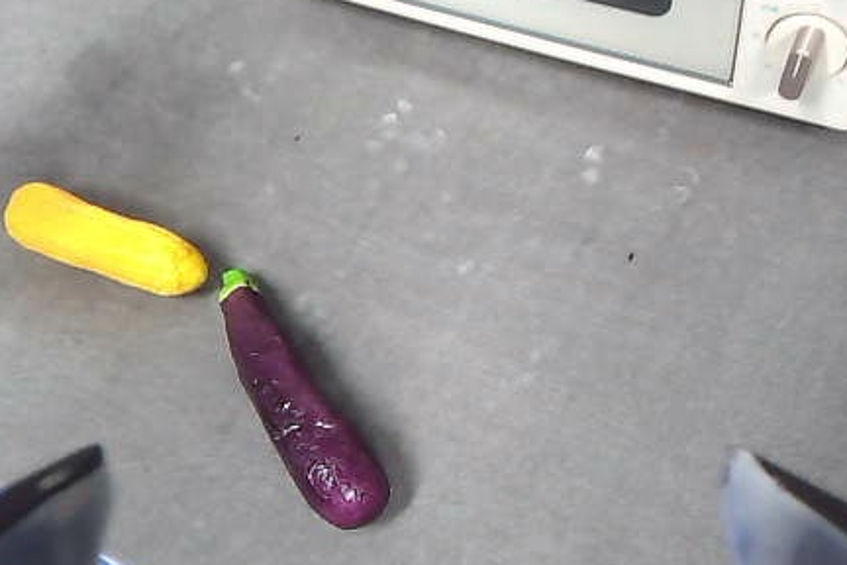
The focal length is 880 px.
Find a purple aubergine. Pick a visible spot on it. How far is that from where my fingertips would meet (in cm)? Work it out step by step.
Where the fingertips would meet: at (419, 467), depth ≈ 13.4 cm
Purple aubergine: at (340, 477), depth ≈ 39.6 cm
Ahead = object depth - fingertip depth = 39.6 - 13.4 = 26.2 cm
Right of the fingertips ≈ -3.6 cm
Down from the fingertips ≈ 5.5 cm
Total distance = sqrt(ahead^2 + right^2 + down^2) = sqrt(26.2^2 + (-3.6)^2 + 5.5^2) = 27.0 cm
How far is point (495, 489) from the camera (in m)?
0.42
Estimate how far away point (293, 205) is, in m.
0.52
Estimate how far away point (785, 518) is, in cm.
11.3
